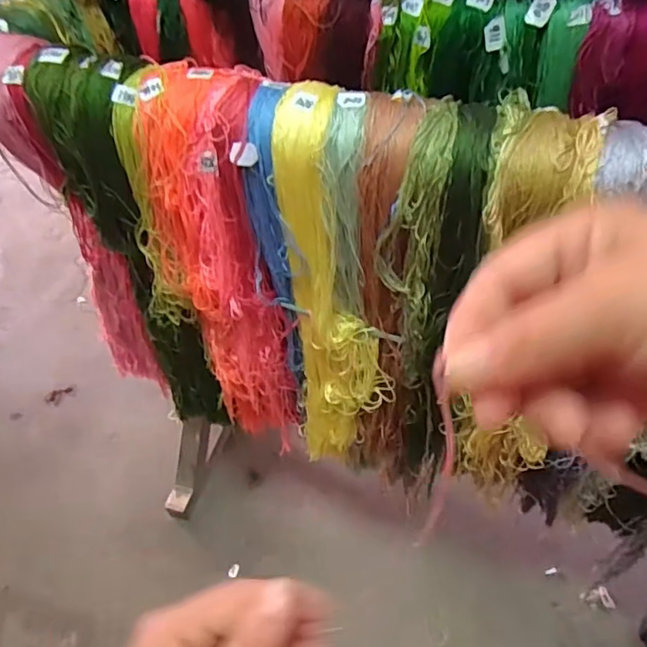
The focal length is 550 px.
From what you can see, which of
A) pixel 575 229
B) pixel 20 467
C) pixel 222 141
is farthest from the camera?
pixel 20 467

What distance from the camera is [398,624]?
3.605 ft

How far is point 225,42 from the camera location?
24.83 inches

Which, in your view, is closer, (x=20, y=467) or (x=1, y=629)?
(x=1, y=629)

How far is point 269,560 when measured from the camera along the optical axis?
4.181 ft

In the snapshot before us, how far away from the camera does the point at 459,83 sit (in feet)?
1.919

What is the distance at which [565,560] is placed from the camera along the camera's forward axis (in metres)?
1.195

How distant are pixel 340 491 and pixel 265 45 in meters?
0.901

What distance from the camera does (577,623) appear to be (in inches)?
44.49

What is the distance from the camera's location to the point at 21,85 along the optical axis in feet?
1.796

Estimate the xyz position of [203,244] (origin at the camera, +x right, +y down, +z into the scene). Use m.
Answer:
(-0.127, -0.084, 0.588)

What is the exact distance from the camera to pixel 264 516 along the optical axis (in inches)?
51.23

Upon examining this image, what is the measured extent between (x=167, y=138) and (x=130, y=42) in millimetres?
237

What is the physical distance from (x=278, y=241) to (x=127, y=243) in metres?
0.204

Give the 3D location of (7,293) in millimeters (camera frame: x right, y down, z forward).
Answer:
(-994, -96, 1745)

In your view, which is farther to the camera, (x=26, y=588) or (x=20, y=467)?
(x=20, y=467)

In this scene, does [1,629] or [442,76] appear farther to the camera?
[1,629]

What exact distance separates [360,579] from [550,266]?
1.106 m

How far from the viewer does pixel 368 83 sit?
0.607 meters

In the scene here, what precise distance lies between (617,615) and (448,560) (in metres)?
0.340

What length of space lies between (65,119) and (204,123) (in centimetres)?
14.7

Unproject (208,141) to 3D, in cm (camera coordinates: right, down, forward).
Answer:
(-10.7, -16.9, 51.6)

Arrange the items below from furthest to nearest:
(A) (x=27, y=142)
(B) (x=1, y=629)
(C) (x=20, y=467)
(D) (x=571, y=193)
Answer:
(C) (x=20, y=467), (B) (x=1, y=629), (A) (x=27, y=142), (D) (x=571, y=193)
